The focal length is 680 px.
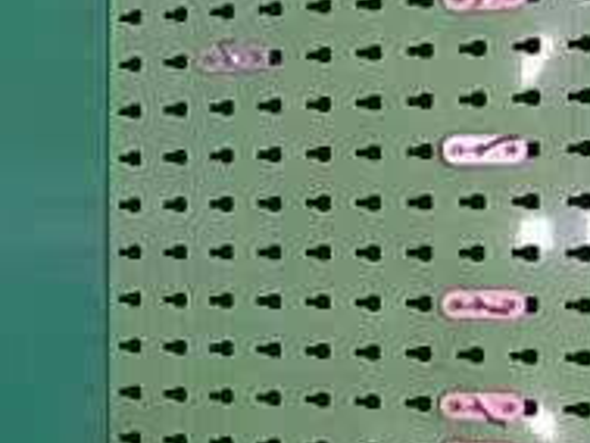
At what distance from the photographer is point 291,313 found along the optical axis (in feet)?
2.05

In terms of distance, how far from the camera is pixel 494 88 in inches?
24.37

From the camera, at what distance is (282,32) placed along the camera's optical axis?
0.64 metres

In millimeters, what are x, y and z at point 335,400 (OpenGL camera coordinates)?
(37, -166, -618)

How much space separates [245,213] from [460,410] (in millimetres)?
265

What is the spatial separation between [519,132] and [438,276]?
14.5cm

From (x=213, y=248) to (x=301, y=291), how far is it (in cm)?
9.3

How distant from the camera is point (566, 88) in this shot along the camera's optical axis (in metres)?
0.61

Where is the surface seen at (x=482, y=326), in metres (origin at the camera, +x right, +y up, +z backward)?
(0.166, -0.094, -0.610)

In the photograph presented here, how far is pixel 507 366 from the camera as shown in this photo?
0.61 metres

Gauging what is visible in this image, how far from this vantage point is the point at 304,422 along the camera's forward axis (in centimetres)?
61.9

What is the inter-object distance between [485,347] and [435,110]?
8.54 inches

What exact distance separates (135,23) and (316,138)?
22.4 cm

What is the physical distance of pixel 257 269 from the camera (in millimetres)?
631

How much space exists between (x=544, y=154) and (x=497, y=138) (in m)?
0.04

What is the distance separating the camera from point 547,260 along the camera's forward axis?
1.993 feet

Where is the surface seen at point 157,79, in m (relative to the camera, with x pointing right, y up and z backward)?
(-0.134, 0.137, -0.653)

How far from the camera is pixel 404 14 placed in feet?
2.07
